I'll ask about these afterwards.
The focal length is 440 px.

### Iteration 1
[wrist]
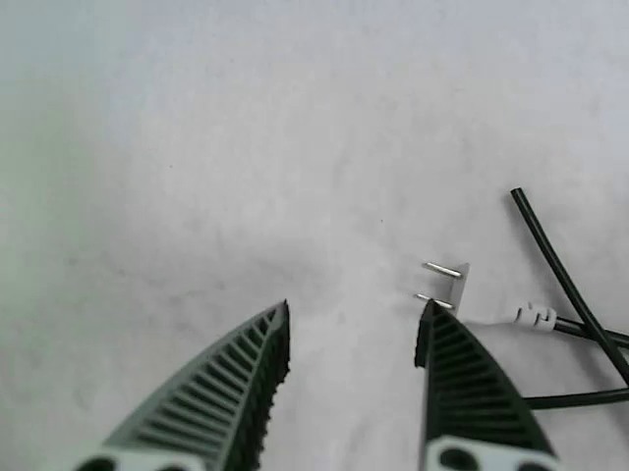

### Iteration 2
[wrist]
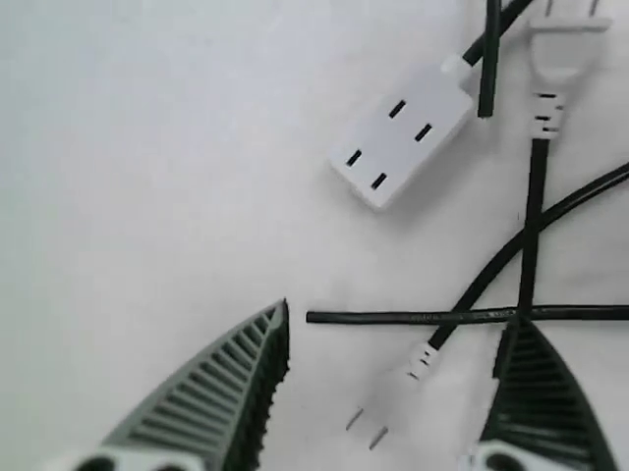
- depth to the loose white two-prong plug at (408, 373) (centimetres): 19.0
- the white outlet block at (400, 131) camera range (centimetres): 15.8
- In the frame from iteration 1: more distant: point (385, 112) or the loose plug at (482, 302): point (385, 112)
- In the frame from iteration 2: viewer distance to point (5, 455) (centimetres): 29.5
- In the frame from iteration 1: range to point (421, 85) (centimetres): 19.6
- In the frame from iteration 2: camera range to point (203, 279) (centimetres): 21.6
